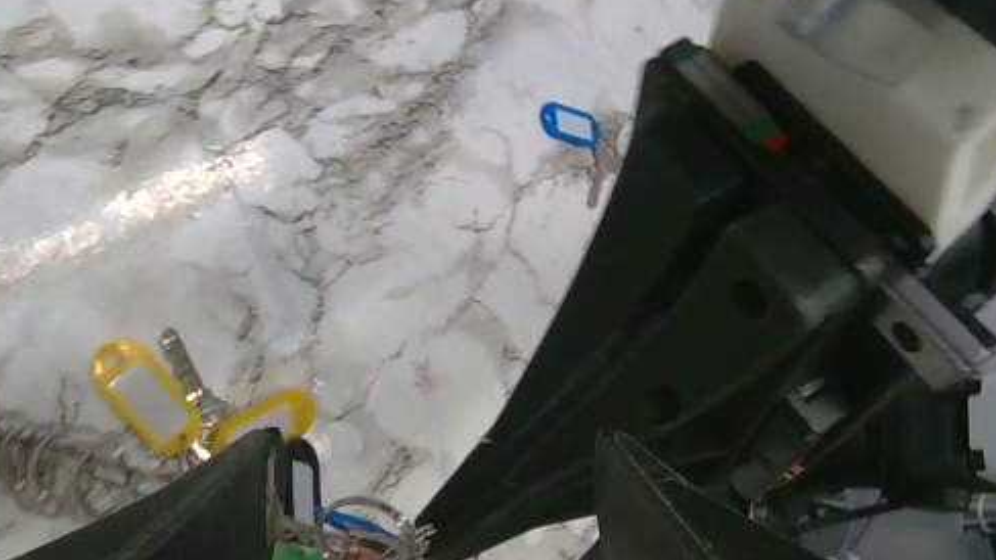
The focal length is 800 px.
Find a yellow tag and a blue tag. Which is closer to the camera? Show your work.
Yellow tag: at (133, 385), depth ~ 30.3 cm
Blue tag: at (571, 125), depth ~ 48.7 cm
Compare the depths: 30.3 < 48.7
Answer: yellow tag
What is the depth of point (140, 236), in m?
0.311
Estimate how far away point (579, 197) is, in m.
0.489
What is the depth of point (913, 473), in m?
0.520
